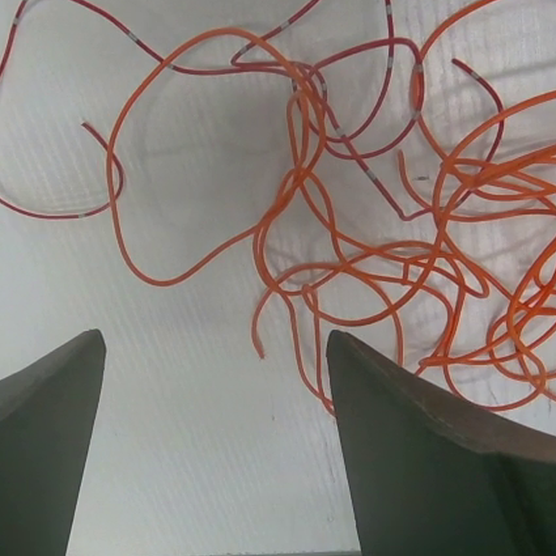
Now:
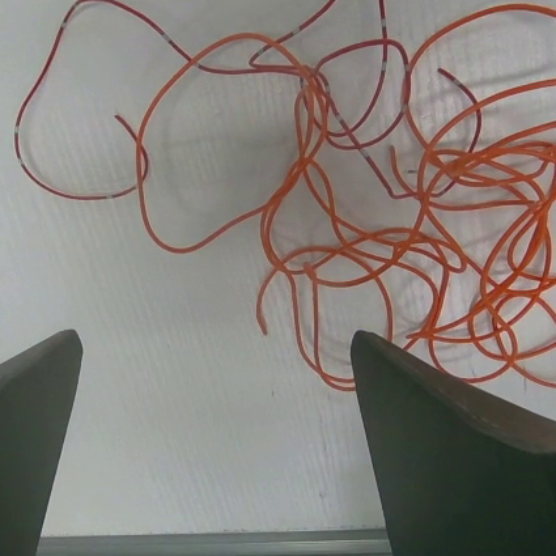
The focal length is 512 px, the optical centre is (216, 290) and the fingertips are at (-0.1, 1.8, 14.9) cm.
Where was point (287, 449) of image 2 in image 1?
[290, 473]
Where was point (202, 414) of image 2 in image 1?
[197, 439]
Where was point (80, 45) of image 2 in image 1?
[36, 44]
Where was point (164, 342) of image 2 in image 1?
[153, 366]
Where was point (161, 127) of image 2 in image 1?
[135, 136]
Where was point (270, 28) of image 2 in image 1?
[255, 18]
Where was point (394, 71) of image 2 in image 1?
[401, 65]
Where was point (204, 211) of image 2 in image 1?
[188, 229]
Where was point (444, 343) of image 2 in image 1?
[460, 365]
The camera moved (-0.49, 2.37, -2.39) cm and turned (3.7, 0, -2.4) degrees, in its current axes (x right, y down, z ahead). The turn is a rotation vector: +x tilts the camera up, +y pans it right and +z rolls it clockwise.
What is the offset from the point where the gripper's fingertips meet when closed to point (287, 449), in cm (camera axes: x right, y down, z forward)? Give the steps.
Same point in image 1: (290, 473)
Lens distortion: small
With the camera's turn undone = (290, 473) rotated by (-3.7, 0, 2.4) degrees = (283, 514)
Shift in y = 514 − 449 = 65 px
Pixels from centre = 514 − 290 = 224 px
Depth = (focal length × move down − pixels from centre × move ahead) / shift = (512 × 2.37 − 224 × (-2.39)) / 65 = (1213.44 − (-535.36)) / 65 = 1748.8 / 65 = 26.9 cm
Right of the camera = (x − centre x) × depth / focal length = (287 − 216) × 26.9 / 512 = 3.7 cm
Down from the camera = (y − centre y) × depth / focal length = (449 − 290) × 26.9 / 512 = 8.4 cm
Offset = (right, down, depth) − fingertips = (3.7, 8.4, 26.9) − (-0.1, 1.8, 14.9) = (3.8, 6.6, 12.0) cm
Between the fingers? no
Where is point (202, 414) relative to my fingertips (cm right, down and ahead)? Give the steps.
Same point in image 1: (197, 439)
Lens distortion: small
With the camera's turn undone = (197, 439) rotated by (-3.7, 0, 2.4) degrees = (190, 475)
Shift in y = 475 − 414 = 61 px
Pixels from centre = 475 − 290 = 185 px
Depth = (focal length × move down − pixels from centre × move ahead) / shift = (512 × 2.37 − 185 × (-2.39)) / 61 = (1213.44 − (-442.15)) / 61 = 1655.59 / 61 = 27.1 cm
Right of the camera = (x − centre x) × depth / focal length = (202 − 216) × 27.1 / 512 = -0.7 cm
Down from the camera = (y − centre y) × depth / focal length = (414 − 290) × 27.1 / 512 = 6.6 cm
Offset = (right, down, depth) − fingertips = (-0.7, 6.6, 27.1) − (-0.1, 1.8, 14.9) = (-0.6, 4.8, 12.2) cm
Between the fingers? no
